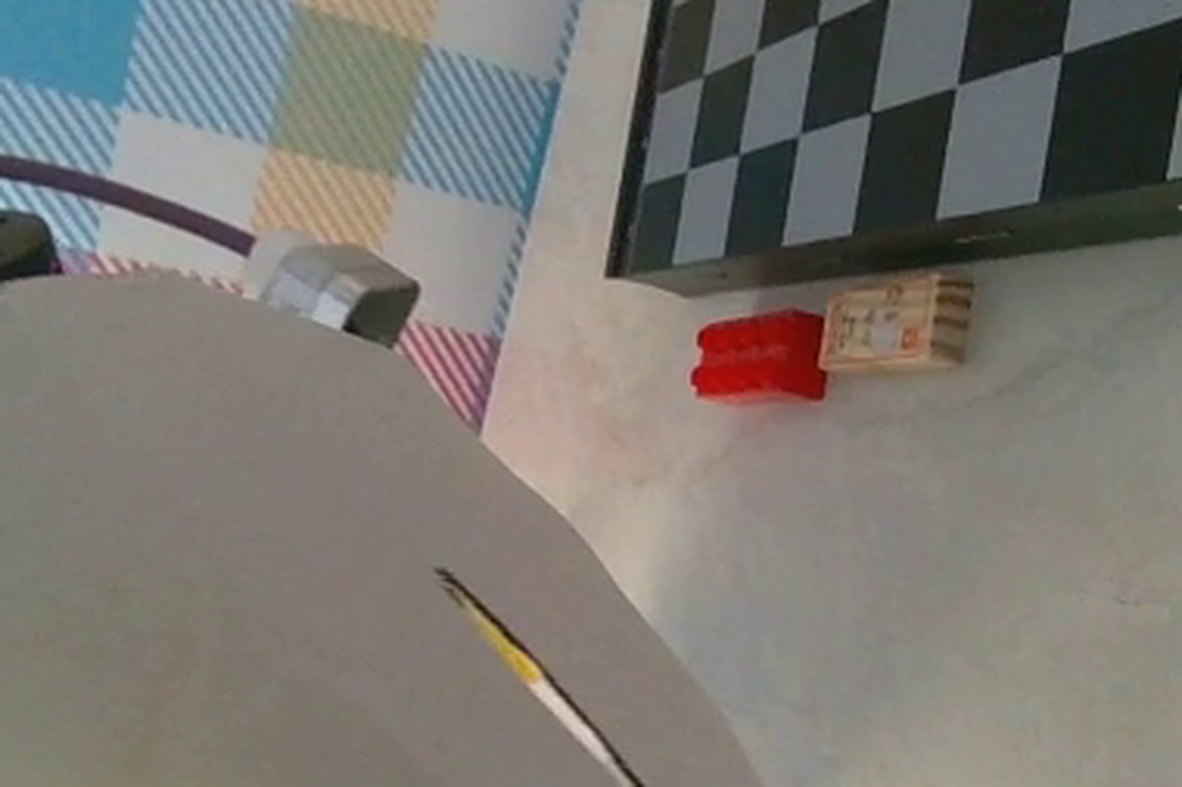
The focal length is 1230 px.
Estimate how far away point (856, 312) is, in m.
0.428
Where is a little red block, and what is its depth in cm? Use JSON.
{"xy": [757, 356], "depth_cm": 47.2}
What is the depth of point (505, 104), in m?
0.808
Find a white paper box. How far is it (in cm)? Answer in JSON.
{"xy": [122, 539], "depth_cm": 10.0}
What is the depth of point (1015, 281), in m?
0.380
